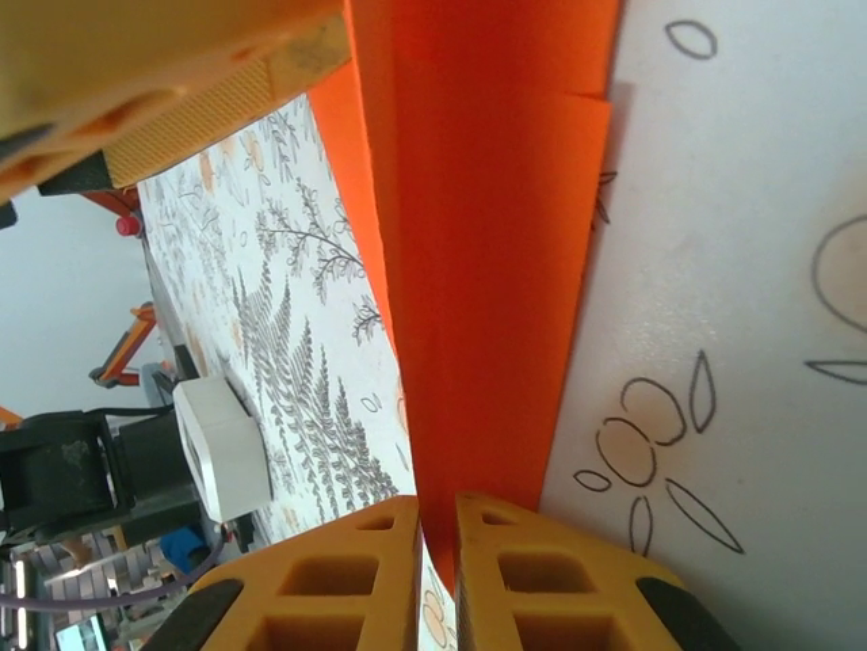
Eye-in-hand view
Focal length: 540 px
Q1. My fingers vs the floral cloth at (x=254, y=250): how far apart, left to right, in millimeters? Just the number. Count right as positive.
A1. -70

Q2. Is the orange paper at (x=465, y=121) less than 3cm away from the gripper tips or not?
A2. nope

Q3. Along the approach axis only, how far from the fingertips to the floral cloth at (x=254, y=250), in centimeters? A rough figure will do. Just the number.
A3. 13

